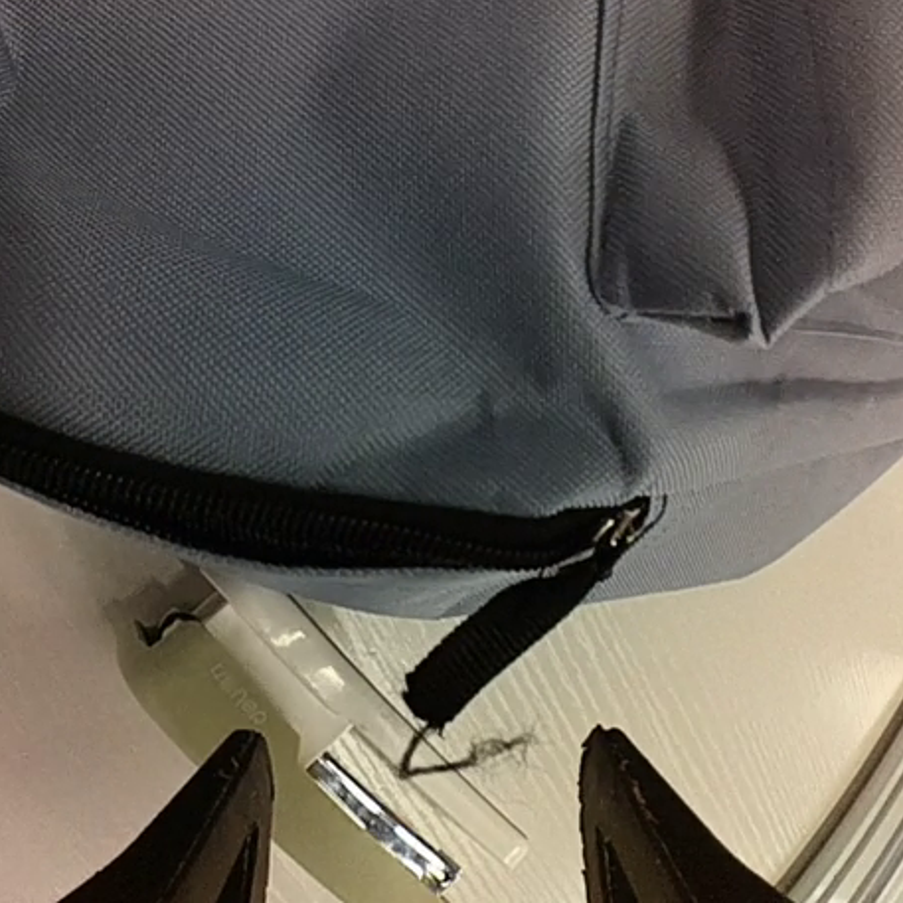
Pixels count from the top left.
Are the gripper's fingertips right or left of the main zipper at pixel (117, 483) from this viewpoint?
right
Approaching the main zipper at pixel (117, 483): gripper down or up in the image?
up
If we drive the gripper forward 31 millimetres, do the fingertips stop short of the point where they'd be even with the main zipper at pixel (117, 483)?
no
